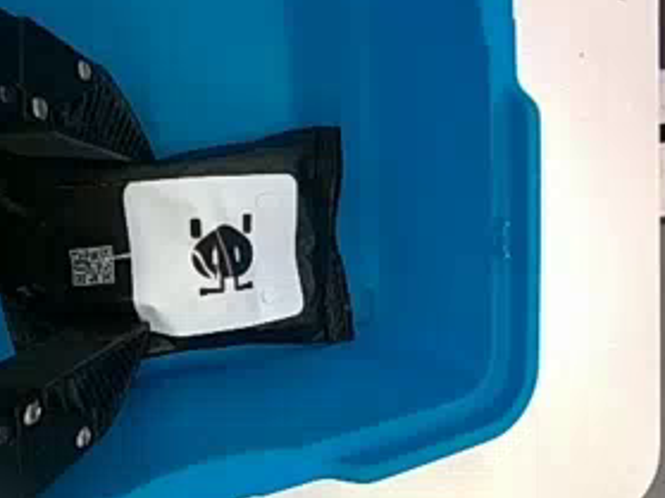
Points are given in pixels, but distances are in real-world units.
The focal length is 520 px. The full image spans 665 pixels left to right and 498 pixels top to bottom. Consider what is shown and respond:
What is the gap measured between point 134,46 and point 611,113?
246mm

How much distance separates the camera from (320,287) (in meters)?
0.20

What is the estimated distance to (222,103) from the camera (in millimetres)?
198

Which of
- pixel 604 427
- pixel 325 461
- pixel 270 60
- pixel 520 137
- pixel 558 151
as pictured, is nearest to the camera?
pixel 325 461

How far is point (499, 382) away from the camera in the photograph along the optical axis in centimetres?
18.5

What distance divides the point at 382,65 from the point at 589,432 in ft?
0.79

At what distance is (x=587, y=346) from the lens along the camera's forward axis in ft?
0.96

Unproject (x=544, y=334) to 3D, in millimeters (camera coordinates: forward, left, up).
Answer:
(277, -113, -46)

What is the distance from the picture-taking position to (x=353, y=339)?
219mm

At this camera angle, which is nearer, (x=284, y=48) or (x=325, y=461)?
(x=325, y=461)

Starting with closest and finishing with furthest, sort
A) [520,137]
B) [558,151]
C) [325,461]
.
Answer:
1. [325,461]
2. [520,137]
3. [558,151]

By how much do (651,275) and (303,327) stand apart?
0.23m

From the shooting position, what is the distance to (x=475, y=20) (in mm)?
176

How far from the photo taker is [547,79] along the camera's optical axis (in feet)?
0.87

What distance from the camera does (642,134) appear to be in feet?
0.98

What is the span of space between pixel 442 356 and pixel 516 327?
1.21 inches

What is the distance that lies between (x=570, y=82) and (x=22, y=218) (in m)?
0.26

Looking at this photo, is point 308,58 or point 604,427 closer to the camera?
point 308,58

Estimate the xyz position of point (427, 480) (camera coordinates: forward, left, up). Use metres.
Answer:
(0.253, -0.047, -0.113)

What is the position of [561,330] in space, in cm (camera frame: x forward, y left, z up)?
(28.2, -12.4, -4.4)

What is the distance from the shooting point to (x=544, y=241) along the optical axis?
0.888 ft

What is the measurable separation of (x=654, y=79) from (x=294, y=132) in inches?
8.94
